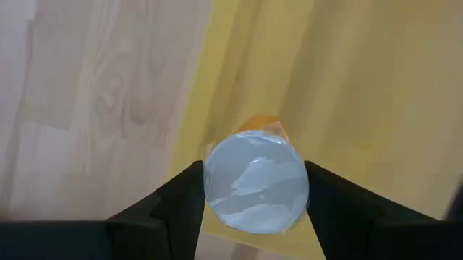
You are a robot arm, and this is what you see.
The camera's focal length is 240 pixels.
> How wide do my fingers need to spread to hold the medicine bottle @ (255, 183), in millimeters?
About 43 mm.
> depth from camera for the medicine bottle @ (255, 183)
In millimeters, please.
About 95 mm.
